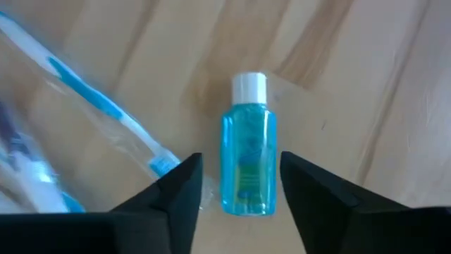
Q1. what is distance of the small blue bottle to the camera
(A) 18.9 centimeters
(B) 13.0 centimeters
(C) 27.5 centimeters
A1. B

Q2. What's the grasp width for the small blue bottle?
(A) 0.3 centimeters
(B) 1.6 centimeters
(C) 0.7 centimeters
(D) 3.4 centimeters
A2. D

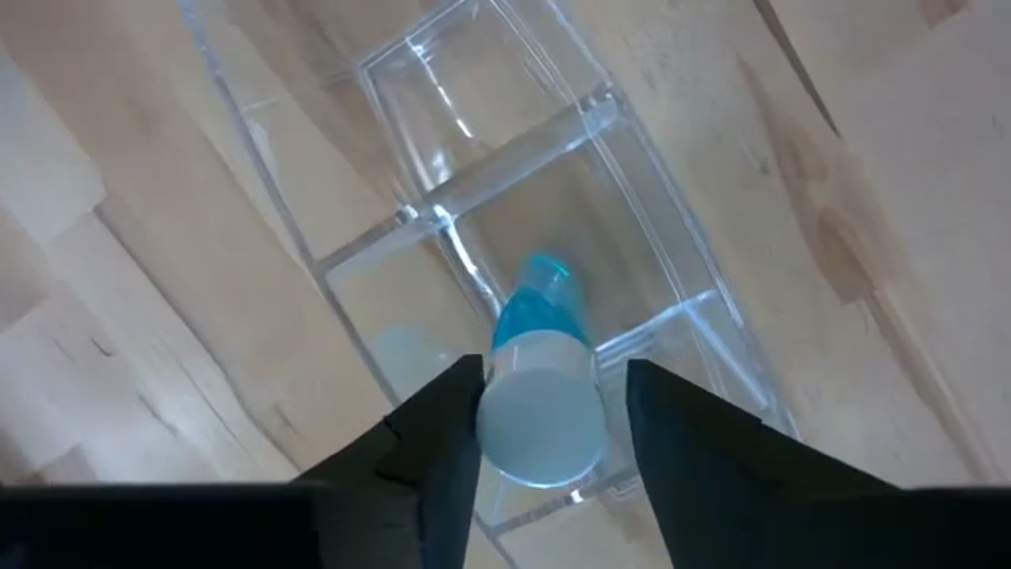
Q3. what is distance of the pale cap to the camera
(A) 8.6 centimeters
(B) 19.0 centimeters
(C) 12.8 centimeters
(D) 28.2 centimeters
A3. A

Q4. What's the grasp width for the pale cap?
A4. 2.1 centimeters

